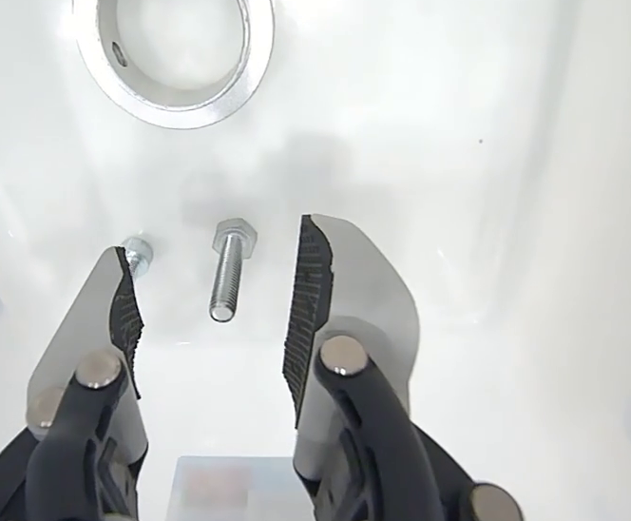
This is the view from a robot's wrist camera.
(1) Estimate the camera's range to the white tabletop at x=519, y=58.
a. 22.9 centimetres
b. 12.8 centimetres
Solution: b
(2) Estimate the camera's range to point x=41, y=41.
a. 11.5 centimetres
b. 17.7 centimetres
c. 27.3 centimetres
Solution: a
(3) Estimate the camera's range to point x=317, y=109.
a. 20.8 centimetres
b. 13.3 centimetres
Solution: b
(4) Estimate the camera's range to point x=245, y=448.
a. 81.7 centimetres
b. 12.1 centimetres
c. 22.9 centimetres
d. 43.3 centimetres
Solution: c
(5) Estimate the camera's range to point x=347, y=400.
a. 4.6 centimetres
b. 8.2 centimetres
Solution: b
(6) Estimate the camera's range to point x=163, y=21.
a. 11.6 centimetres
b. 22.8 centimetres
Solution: a
